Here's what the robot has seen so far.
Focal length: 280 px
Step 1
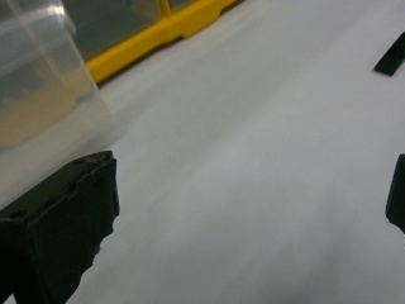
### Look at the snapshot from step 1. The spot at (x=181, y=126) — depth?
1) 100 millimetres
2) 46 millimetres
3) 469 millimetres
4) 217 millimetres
4) 217 millimetres

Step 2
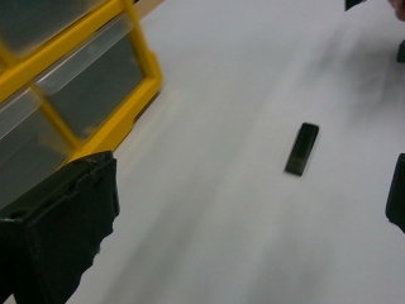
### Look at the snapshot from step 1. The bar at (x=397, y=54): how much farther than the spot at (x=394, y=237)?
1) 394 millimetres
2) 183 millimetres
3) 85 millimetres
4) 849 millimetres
3) 85 millimetres

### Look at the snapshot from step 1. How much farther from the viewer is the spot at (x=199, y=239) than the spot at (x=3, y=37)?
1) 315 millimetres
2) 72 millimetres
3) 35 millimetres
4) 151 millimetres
3) 35 millimetres

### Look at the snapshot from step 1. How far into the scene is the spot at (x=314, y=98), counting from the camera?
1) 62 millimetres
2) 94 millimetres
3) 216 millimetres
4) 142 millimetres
3) 216 millimetres

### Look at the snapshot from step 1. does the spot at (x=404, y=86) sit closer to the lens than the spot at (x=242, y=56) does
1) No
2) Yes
2) Yes

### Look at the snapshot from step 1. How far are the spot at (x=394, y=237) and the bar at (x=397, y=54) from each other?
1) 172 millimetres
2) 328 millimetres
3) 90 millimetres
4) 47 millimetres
1) 172 millimetres

